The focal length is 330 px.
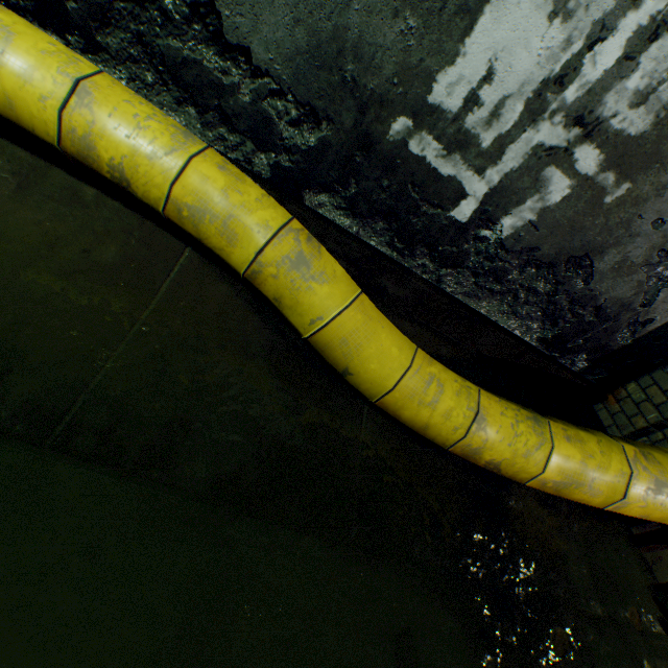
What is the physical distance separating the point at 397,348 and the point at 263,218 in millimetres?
900

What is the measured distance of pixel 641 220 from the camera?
1.87 metres

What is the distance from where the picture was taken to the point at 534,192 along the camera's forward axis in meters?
1.82

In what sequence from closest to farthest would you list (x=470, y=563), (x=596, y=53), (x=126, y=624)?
1. (x=126, y=624)
2. (x=596, y=53)
3. (x=470, y=563)

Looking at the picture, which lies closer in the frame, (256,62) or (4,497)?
(4,497)

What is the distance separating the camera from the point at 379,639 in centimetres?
142

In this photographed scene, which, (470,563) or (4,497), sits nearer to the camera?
(4,497)

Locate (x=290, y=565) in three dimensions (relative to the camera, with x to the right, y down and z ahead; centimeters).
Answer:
(-18, 98, 142)

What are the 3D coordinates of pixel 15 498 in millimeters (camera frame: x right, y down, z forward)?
(-1063, 548, 1113)

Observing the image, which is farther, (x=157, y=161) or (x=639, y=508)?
(x=639, y=508)

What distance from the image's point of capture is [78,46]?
159 cm

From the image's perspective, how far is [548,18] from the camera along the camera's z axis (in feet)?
4.49

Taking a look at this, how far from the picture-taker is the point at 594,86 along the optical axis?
4.91ft

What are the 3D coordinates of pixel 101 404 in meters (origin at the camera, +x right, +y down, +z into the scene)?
(-0.90, 0.27, 1.30)

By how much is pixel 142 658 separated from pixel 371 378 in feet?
4.23

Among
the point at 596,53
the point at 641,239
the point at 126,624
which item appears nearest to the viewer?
the point at 126,624

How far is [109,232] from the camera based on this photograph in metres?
1.63

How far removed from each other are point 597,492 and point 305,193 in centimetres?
229

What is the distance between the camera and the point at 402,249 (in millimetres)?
2129

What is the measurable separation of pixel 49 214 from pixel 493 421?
237cm

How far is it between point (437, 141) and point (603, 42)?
2.34ft

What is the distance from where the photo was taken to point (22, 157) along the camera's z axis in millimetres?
1555

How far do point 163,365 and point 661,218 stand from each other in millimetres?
2719
